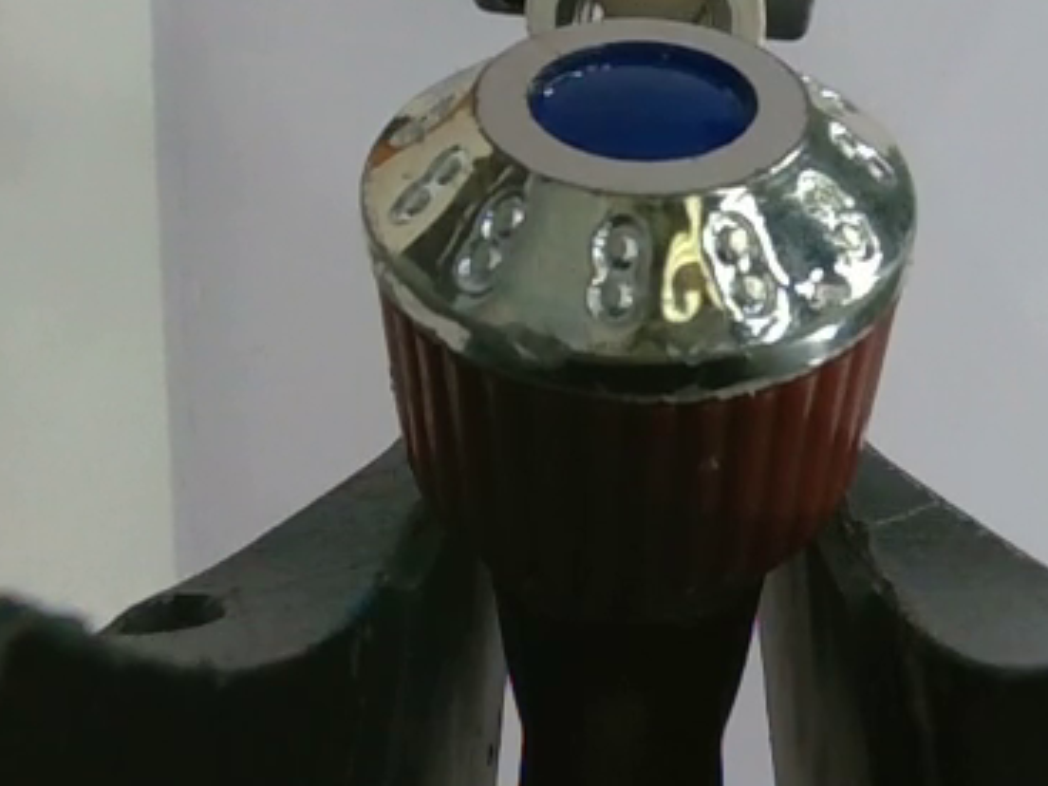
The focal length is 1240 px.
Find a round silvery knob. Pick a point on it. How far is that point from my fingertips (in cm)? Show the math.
Where the fingertips would meet: pixel (633, 374), depth: about 15.0 cm
Round silvery knob: pixel (639, 203), depth: about 7.7 cm
Forward = object depth - fingertip depth = 7.7 - 15.0 = -7.3 cm
Right of the fingertips: about 0.1 cm
Down from the fingertips: about -1.9 cm
Straight-line distance = sqrt(forward^2 + right^2 + down^2) = sqrt((-7.3)^2 + 0.1^2 + (-1.9)^2) = 7.5 cm
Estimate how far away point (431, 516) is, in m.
0.093
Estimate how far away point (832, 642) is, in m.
0.079
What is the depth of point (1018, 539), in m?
0.865
